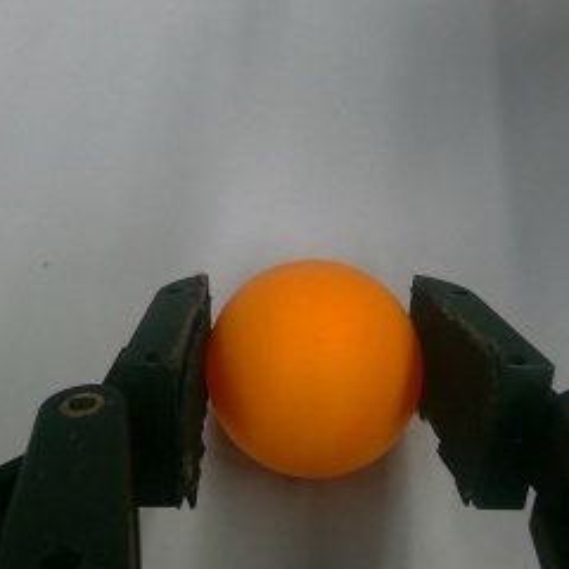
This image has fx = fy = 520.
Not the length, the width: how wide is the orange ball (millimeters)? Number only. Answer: 33
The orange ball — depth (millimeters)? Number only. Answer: 69
